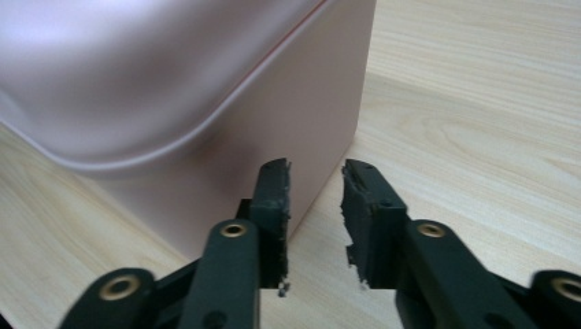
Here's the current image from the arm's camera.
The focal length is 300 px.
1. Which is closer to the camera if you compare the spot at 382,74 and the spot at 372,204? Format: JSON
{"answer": "spot at 372,204"}
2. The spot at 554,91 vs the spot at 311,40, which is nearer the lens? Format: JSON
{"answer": "spot at 311,40"}
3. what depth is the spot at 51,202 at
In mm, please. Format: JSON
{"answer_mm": 215}
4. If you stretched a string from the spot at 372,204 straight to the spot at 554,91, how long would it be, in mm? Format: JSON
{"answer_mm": 265}
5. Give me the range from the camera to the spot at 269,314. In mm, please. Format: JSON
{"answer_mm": 160}
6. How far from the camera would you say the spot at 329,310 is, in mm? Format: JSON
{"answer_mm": 159}
